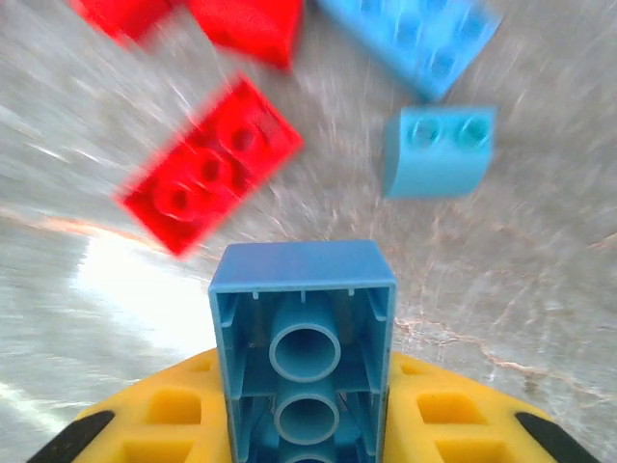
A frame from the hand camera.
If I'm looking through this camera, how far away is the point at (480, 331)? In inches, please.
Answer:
6.6 inches.
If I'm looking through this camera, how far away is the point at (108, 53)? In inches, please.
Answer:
5.8 inches.
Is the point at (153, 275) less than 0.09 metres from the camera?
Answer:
No.
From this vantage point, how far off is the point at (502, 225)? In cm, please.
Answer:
16.0 centimetres.
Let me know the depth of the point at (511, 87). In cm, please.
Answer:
15.2 centimetres.
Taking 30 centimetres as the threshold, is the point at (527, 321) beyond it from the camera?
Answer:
No.
